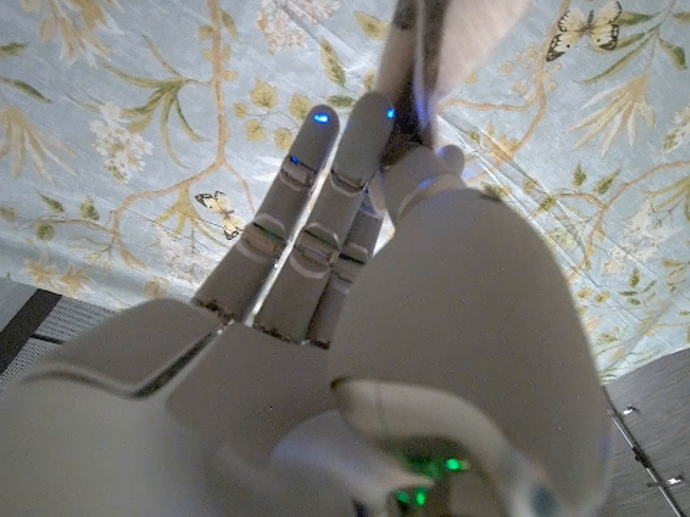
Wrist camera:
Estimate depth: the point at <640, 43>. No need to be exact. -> 15 inches
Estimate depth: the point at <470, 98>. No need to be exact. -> 17 inches
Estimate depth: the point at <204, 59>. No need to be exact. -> 15 inches
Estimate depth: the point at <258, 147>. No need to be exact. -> 18 inches
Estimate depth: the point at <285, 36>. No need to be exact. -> 15 inches
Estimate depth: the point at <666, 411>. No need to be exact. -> 60 inches
